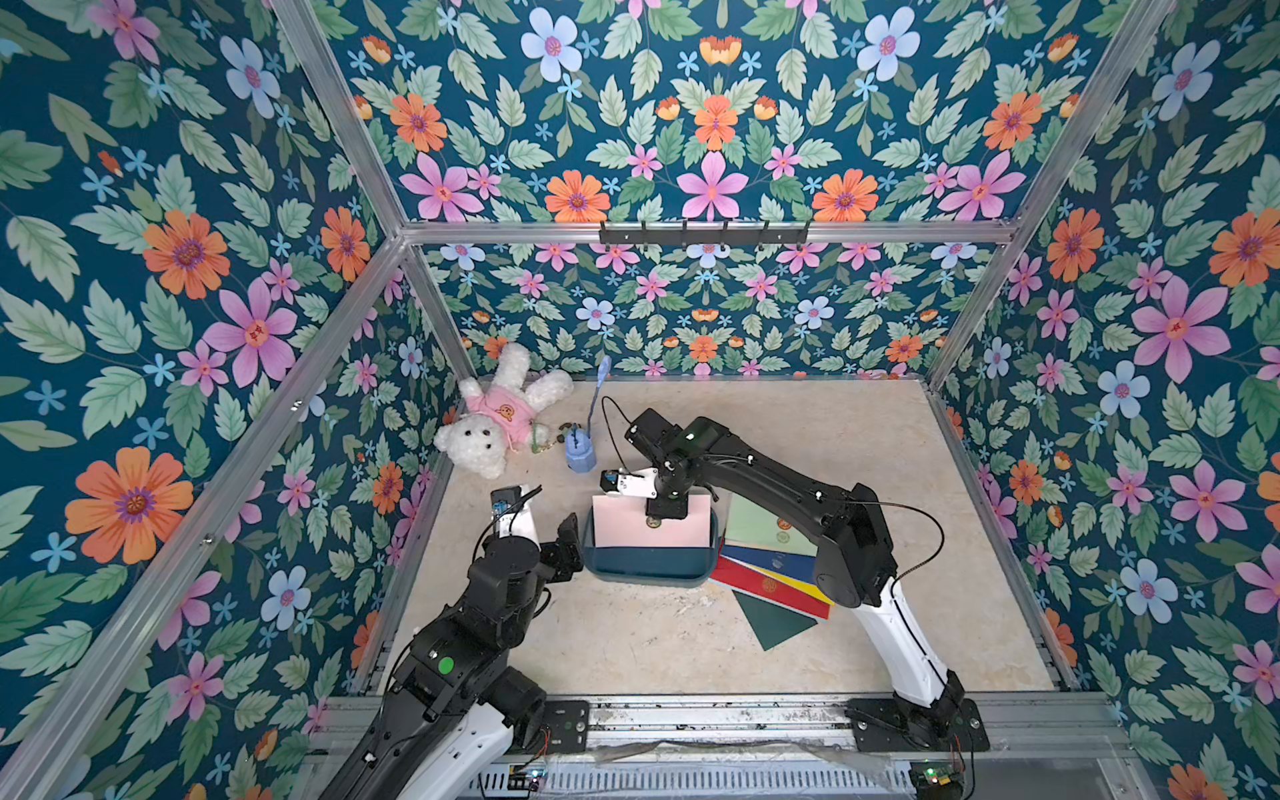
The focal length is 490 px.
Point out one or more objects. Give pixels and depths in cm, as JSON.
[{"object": "dark green envelope", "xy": [771, 624], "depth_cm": 85.6}, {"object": "white teddy bear pink shirt", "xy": [499, 419], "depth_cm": 104.2}, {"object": "aluminium front rail", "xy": [633, 741], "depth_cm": 74.5}, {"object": "metal hook rail", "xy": [724, 236], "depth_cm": 93.2}]
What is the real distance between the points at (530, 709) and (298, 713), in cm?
37.7
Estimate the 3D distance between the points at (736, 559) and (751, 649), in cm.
15.6
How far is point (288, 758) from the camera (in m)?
0.711
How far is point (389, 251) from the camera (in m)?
0.904
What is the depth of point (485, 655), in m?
0.501
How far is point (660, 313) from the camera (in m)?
1.116
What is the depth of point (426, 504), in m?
1.062
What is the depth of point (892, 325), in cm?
115.0
